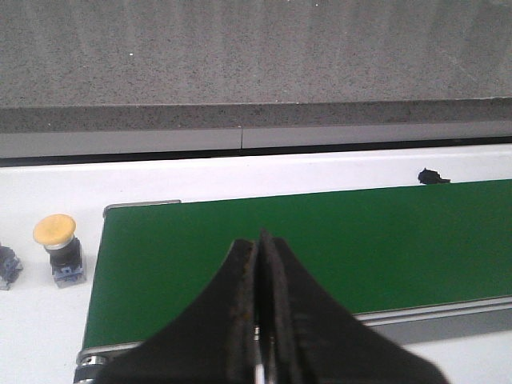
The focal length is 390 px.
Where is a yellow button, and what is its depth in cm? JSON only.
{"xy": [54, 230], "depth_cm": 38.3}
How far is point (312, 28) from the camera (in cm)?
73.8
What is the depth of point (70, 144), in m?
0.550
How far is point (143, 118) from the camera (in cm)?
52.8
